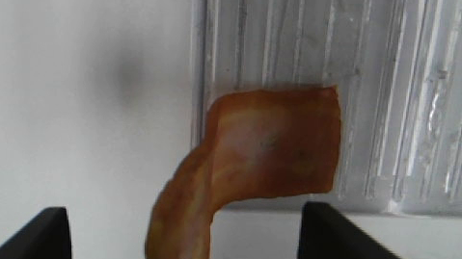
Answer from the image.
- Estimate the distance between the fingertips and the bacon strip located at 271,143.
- 7.1 cm away.
